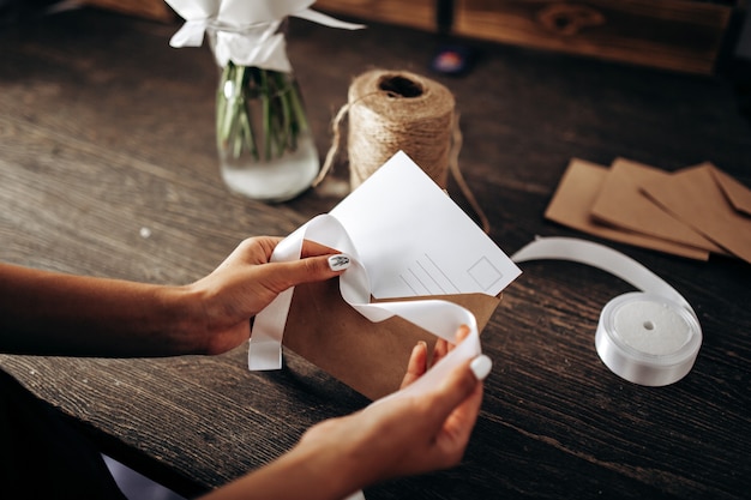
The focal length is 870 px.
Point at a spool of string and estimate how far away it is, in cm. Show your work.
Position in the image: (400, 128)
Edges: (343, 106), (488, 223)
Size in pixels = sqrt((488 - 343)**2 + (223 - 106)**2) = 186 px
Actual size ~ 13.3 cm
Distance = focal length * actual size / size in pixels = 870 * 13.3 / 186 = 62.2 cm
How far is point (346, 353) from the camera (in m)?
0.560
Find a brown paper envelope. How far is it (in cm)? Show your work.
Position in the image: (362, 337)
Edges: (283, 339), (482, 327)
Size in pixels = sqrt((482 - 283)**2 + (339 - 327)**2) = 199 px
Actual size ~ 12.9 cm
Distance = focal length * actual size / size in pixels = 870 * 12.9 / 199 = 56.4 cm
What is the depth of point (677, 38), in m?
0.855
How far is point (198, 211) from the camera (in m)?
0.727
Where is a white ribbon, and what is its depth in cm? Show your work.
Position in the image: (359, 301)
Edges: (280, 294), (479, 337)
Size in pixels = sqrt((479 - 280)**2 + (337 - 294)**2) = 204 px
Actual size ~ 13.2 cm
Distance = focal length * actual size / size in pixels = 870 * 13.2 / 204 = 56.3 cm
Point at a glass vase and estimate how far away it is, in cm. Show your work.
Position in the image: (262, 128)
Edges: (230, 28), (283, 200)
Size in pixels = sqrt((283 - 230)**2 + (200 - 28)**2) = 180 px
Actual size ~ 14.1 cm
Distance = focal length * actual size / size in pixels = 870 * 14.1 / 180 = 68.2 cm
